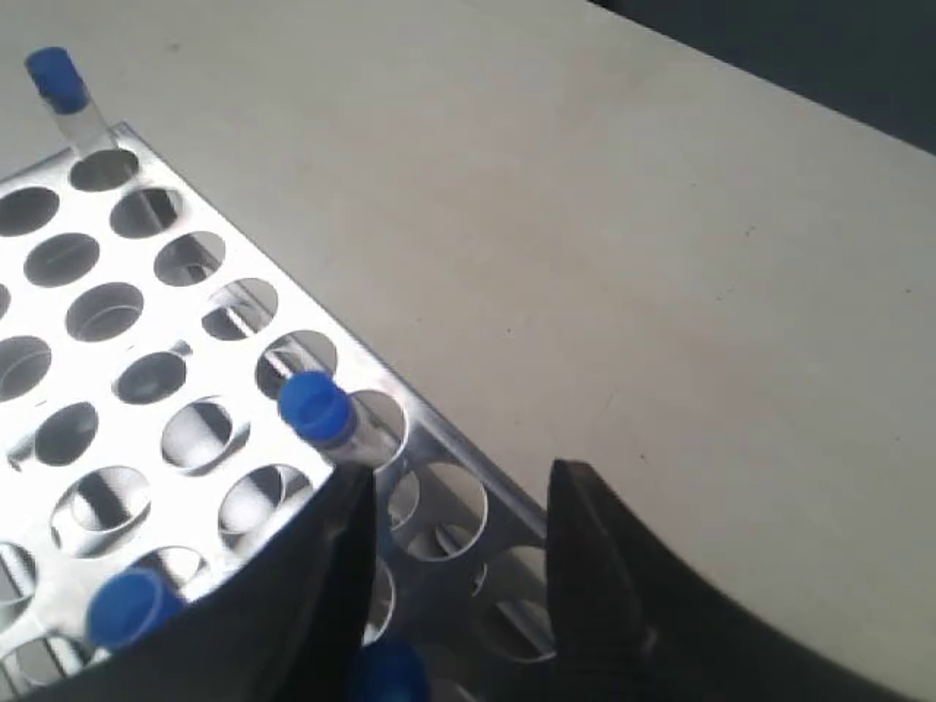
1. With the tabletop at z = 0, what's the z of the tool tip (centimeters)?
11.5 centimetres
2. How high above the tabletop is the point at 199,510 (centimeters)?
8.2 centimetres
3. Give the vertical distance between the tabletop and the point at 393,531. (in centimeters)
8.3 centimetres
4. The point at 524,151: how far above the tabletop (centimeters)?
0.0 centimetres
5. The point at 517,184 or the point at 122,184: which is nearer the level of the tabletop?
the point at 517,184
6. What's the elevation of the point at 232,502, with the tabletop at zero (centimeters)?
7.8 centimetres
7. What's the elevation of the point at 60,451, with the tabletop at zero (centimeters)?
8.0 centimetres
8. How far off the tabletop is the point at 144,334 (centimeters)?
8.2 centimetres
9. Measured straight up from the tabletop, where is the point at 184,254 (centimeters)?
7.8 centimetres
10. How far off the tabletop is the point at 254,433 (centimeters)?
8.3 centimetres
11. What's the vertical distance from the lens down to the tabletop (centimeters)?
23.0 centimetres
